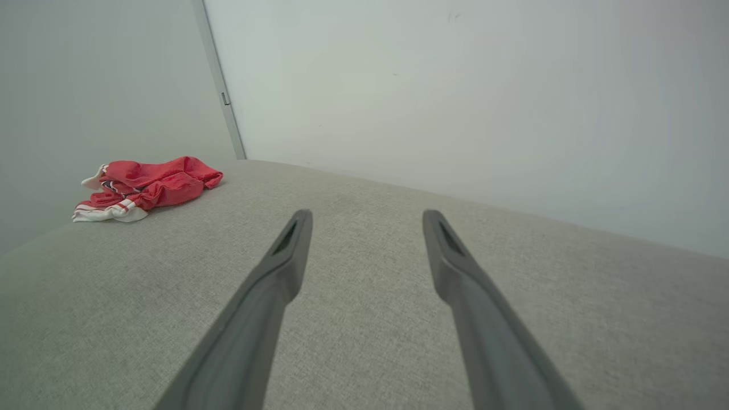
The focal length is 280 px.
The real-world distance between the spot at (667, 120) and the spot at (487, 351) is approximately 51.9 centimetres.
The spot at (527, 91) and the spot at (110, 360) are 60.2 centimetres apart.
From the lens, the spot at (499, 245) is about 29.9 centimetres away.
The distance of the spot at (414, 101) from the spot at (499, 245) is about 35.2 centimetres.
Looking through the camera, the spot at (487, 351) is about 6.1 centimetres away.
Measured from the camera, the spot at (527, 91) is 44.0 centimetres away.
